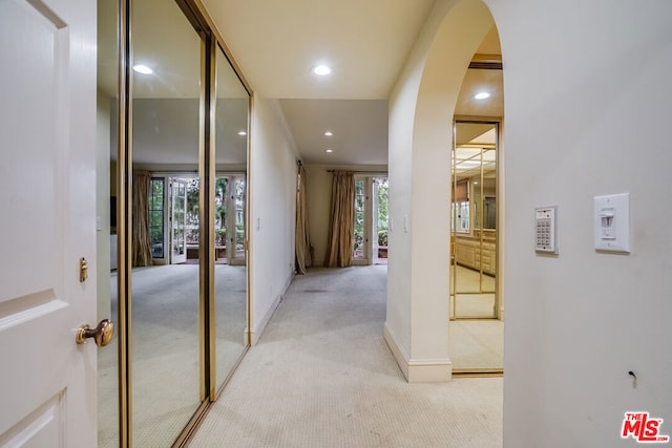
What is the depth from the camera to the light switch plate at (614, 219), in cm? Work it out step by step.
Edge pixels: (611, 194), (612, 252)
Actual size across the line of sight ≈ 11.8 cm
Apparent size = √((612 − 611)² + (252 − 194)²) = 58 px
Focal length ≈ 280 px
Depth = focal length × actual size / apparent size = 280 × 11.8 / 58 = 57.0 cm
